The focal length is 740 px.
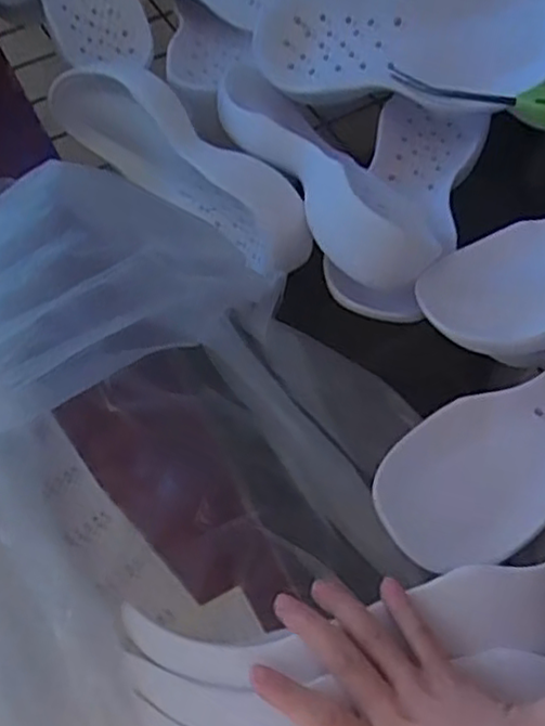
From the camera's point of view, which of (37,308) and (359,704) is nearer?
(359,704)

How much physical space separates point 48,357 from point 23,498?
0.084m

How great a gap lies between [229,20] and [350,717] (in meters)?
0.720

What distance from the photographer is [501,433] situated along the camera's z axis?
572 mm

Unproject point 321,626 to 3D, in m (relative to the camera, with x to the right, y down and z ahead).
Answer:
(0.026, 0.141, 0.386)

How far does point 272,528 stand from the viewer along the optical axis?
21.75 inches

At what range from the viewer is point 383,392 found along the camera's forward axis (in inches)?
24.64

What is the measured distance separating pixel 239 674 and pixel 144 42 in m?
0.695

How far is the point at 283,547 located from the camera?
54.4 cm

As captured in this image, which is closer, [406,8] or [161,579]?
[161,579]

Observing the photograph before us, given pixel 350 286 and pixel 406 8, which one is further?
pixel 406 8

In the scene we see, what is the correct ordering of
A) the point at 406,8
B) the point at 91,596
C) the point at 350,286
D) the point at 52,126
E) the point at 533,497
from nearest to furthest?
the point at 91,596 → the point at 533,497 → the point at 350,286 → the point at 406,8 → the point at 52,126

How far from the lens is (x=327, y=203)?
0.594m

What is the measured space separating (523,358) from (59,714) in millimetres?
439

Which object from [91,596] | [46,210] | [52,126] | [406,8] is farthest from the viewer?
[52,126]

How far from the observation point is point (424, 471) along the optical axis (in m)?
0.547

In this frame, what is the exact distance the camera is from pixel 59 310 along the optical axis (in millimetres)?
429

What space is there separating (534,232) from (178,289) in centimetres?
32.3

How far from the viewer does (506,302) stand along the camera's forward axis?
0.616 meters

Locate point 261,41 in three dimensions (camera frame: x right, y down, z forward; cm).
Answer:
(-1.1, -32.1, 75.7)

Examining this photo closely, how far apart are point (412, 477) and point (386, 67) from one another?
1.279 feet

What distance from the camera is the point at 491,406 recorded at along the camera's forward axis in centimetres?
58.3

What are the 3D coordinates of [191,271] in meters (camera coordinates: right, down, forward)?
(-0.056, -0.062, 0.507)
